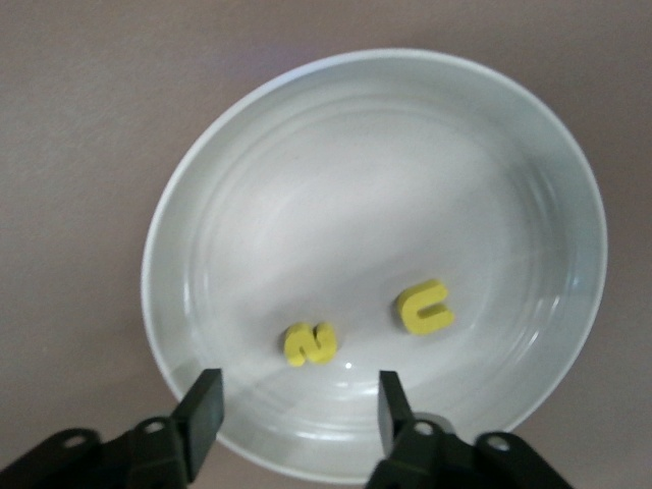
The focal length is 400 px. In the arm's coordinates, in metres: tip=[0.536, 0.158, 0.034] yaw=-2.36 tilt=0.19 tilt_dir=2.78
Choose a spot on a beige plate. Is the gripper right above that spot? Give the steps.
Beige plate: pixel (204, 204)
Where the gripper would land: (301, 356)
Error right in the picture ≈ -0.037 m
Error up in the picture ≈ 0.075 m
Picture right, in the arm's axes = (cos(yaw), sin(yaw)) = (cos(-2.36), sin(-2.36)) = (-0.710, -0.704)
Picture up, in the arm's axes = (-sin(yaw), cos(yaw)) = (0.704, -0.710)
Move = error right * picture right + error up * picture up = -0.037 * (-0.710, -0.704) + 0.075 * (0.704, -0.710) = (0.079, -0.027) m
New position = tip + move = (0.536, 0.158) + (0.079, -0.027) = (0.615, 0.131) m
Distance to move = sqrt(0.079^2 + (-0.027)^2) = 0.083 m
Lined up (within 0.02 m)? 0.083 >= 0.02, so no
